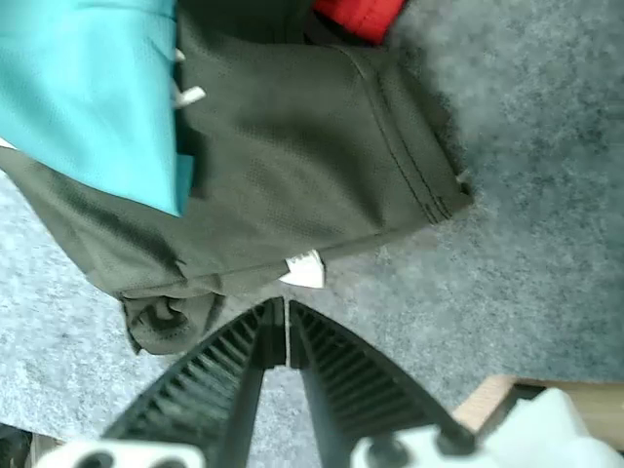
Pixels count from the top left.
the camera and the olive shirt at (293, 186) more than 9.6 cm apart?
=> Yep
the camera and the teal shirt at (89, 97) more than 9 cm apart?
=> Yep
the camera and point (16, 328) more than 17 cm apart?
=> Yep
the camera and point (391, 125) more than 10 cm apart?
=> Yep
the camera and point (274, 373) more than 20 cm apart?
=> Yep
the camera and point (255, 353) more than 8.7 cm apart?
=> Yep
